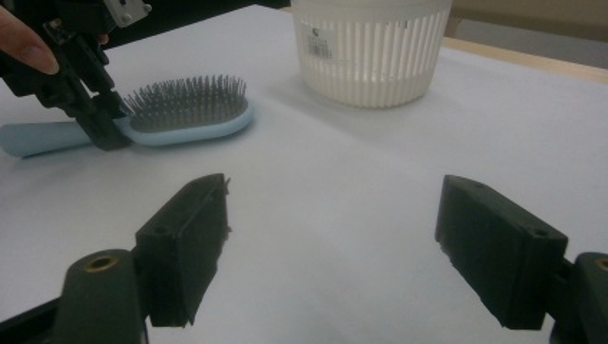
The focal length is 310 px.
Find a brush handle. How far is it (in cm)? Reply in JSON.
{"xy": [30, 139], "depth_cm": 27.4}
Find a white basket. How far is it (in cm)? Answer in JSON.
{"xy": [367, 39], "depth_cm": 26.5}
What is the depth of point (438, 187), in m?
0.23
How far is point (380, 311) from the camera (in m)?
0.16
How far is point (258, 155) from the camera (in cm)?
26.5
